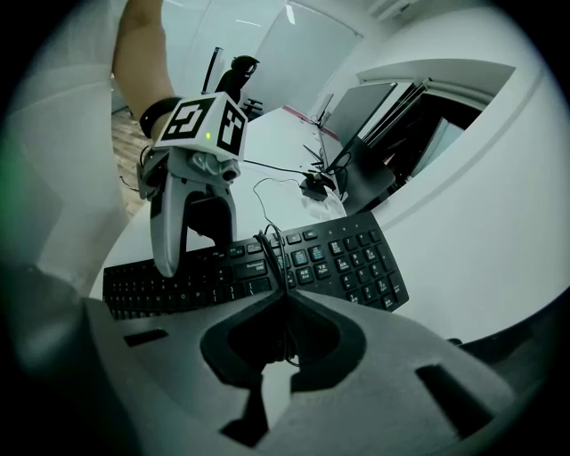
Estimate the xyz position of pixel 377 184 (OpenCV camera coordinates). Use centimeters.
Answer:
(32.4, -13.7, 41.8)

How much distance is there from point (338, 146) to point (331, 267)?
466mm

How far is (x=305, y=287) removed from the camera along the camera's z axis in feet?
0.424

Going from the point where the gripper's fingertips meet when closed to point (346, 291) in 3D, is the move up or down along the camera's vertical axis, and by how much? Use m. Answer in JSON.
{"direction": "down", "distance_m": 0.021}

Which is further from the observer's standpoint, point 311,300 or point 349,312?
point 311,300

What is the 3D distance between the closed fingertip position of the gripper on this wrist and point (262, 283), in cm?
3.1

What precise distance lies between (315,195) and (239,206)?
0.799 feet

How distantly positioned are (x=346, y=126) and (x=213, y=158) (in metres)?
0.534

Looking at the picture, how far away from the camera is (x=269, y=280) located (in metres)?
0.130

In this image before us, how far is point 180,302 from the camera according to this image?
0.393 feet

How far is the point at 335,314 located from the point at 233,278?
4.29 inches

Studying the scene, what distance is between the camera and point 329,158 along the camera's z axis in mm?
475

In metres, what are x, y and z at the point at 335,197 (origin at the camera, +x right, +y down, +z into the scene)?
(0.190, -0.101, 0.499)

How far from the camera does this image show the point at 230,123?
4.63 inches

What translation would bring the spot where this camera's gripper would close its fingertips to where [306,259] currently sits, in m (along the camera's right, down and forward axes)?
(0.029, -0.014, 0.033)

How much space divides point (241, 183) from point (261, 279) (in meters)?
0.327

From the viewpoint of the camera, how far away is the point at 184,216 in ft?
0.362

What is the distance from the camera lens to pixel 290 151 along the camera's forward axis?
2.162 ft

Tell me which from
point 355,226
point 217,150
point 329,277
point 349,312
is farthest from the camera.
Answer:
point 355,226

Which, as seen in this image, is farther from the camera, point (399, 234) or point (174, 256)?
point (399, 234)

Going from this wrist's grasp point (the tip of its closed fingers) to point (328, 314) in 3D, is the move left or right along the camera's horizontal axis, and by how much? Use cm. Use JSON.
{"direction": "right", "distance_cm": 3.0}

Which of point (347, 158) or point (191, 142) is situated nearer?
point (191, 142)

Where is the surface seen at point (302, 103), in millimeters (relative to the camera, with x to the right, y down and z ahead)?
(265, -2015, 1810)

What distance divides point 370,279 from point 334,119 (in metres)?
0.837

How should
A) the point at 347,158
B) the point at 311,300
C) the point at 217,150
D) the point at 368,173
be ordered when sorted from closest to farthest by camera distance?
the point at 311,300, the point at 217,150, the point at 368,173, the point at 347,158

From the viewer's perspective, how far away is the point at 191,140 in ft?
0.290

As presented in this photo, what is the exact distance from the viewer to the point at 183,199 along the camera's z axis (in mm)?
108
